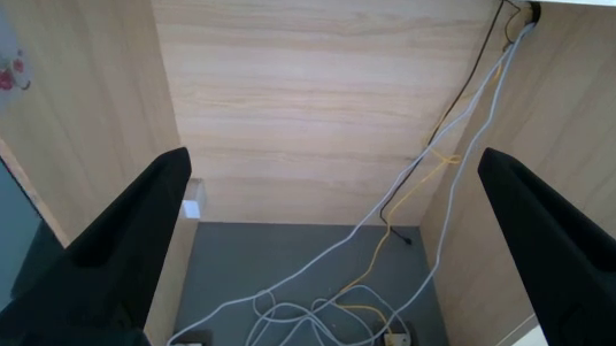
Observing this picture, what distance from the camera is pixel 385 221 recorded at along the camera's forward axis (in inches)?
48.51

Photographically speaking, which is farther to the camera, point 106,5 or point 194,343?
point 194,343

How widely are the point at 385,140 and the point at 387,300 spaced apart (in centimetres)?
46.1

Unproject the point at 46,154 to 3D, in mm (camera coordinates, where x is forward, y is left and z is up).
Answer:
(441, 301, 21)

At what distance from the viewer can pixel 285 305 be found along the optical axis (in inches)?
41.97

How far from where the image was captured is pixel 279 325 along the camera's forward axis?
3.395ft

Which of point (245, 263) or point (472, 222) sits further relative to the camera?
point (245, 263)

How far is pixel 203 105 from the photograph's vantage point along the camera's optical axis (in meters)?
0.901

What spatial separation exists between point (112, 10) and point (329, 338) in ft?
2.925

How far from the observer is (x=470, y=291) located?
939 mm

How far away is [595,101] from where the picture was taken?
23.53 inches

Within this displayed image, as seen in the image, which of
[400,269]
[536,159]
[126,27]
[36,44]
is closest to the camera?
[36,44]

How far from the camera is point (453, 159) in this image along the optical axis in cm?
103.9

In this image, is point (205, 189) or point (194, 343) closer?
point (194, 343)

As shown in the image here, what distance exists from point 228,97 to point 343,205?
49.7 cm

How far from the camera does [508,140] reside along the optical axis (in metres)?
0.805

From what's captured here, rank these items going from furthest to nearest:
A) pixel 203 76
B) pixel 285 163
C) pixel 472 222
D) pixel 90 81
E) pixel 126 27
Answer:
pixel 285 163 > pixel 472 222 > pixel 203 76 > pixel 126 27 > pixel 90 81

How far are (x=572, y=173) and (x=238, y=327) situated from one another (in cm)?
85.3

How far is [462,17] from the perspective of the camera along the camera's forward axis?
2.545 ft

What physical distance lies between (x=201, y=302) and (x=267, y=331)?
0.200 metres

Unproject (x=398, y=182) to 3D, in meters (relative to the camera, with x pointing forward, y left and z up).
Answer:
(1.114, -0.266, -0.029)

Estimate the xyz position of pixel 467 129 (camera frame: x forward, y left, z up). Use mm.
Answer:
(965, -405, 109)

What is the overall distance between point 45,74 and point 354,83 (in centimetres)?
61.1
